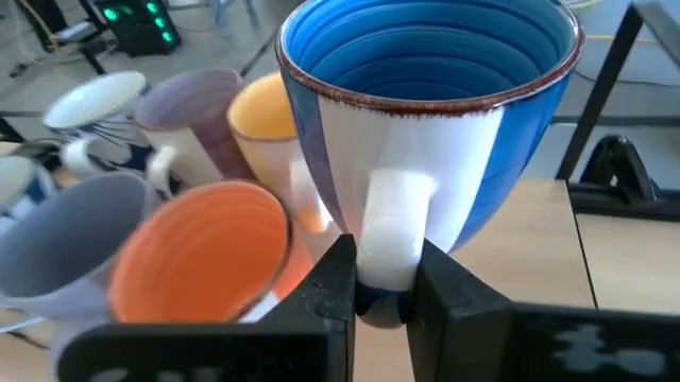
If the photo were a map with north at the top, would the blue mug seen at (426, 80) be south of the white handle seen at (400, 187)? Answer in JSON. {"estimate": "no"}
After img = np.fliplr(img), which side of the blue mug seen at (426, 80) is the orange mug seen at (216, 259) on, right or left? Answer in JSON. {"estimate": "right"}
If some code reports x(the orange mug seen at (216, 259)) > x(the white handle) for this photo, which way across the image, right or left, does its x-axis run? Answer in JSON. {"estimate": "left"}
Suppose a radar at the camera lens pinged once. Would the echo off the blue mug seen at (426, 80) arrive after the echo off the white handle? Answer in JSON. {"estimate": "yes"}
